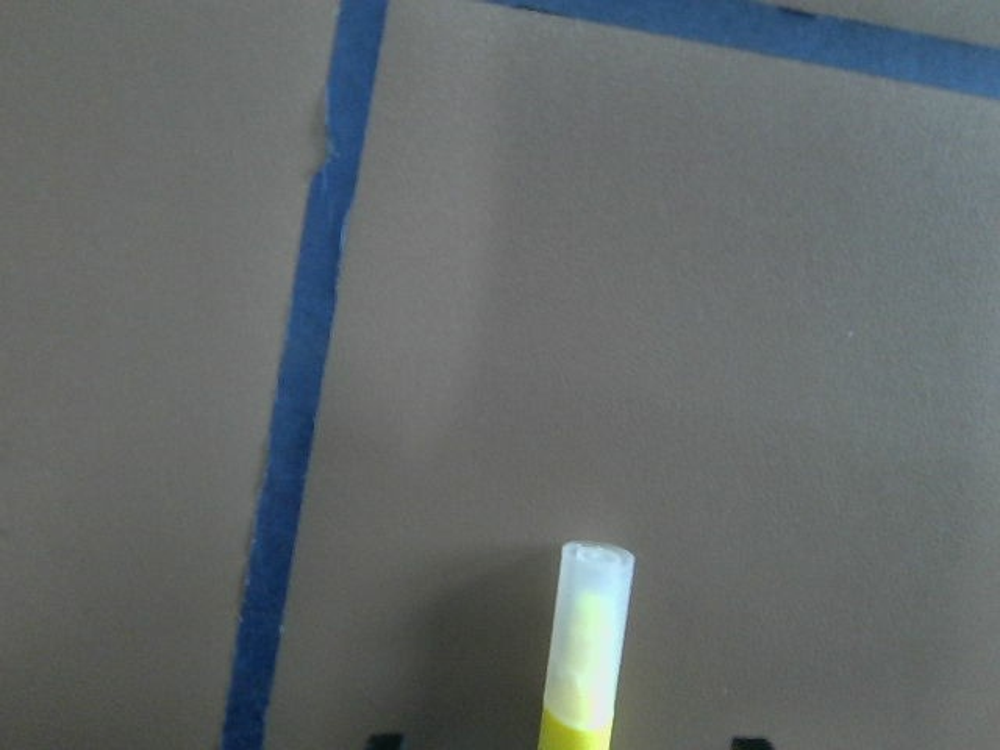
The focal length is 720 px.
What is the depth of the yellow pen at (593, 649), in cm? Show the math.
Actual size ≈ 1.5 cm
Opposite edges: (550, 644), (620, 653)
Apparent size = √((620 − 550)² + (653 − 644)²) = 71 px
Distance = focal length × actual size ÷ apparent size = 720 × 1.5 ÷ 71 = 15.2 cm
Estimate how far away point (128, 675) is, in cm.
16.7
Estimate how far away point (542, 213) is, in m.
0.16
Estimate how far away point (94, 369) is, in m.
0.16
